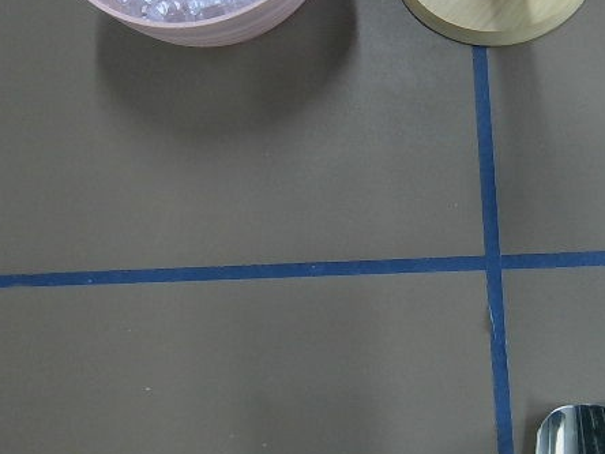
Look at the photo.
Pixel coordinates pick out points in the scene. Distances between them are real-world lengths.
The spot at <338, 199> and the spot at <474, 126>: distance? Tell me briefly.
Straight line: 10.9 cm.

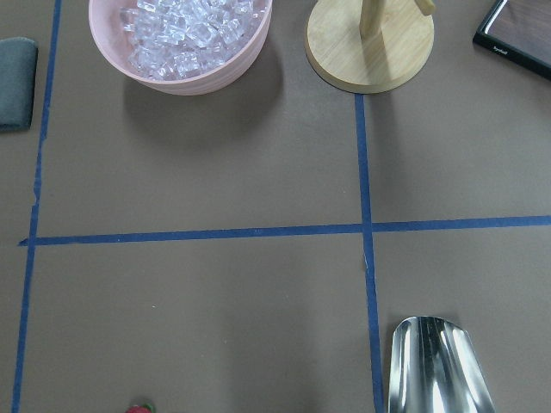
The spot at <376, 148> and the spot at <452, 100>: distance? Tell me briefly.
Straight line: 10.1 cm.

